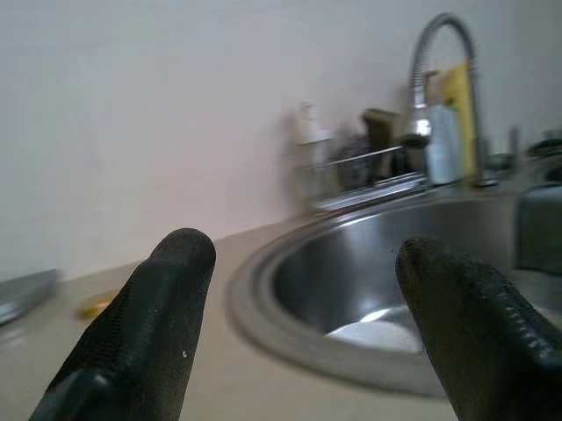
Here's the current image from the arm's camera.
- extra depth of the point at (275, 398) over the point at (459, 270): 5.2 in.
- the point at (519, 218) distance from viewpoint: 18.6 in.
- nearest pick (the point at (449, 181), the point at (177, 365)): The point at (177, 365).
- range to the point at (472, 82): 21.0 in.
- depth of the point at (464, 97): 23.8 in.
